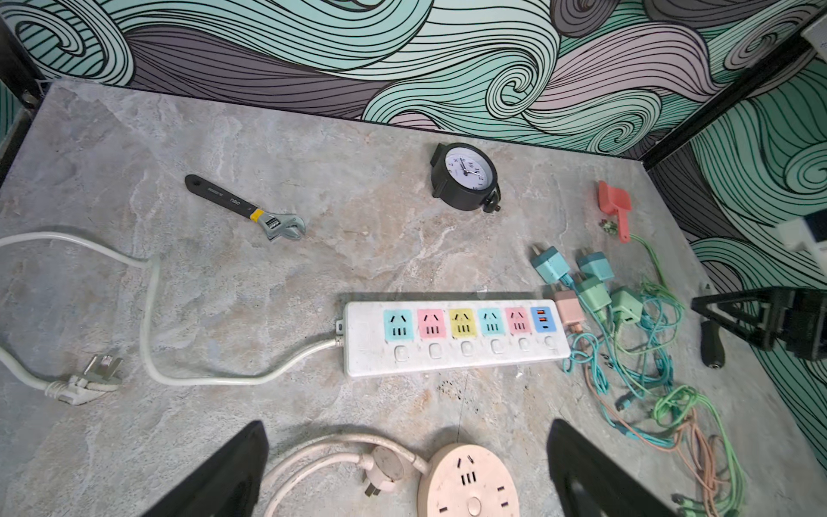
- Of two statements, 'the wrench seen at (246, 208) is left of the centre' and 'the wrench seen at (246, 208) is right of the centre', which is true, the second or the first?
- The first
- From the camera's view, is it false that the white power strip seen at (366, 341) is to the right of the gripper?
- Yes
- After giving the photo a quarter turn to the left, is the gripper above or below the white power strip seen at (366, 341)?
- Above
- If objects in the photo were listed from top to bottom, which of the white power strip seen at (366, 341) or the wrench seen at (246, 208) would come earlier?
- The wrench
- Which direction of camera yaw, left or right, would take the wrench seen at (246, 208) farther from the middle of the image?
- Right
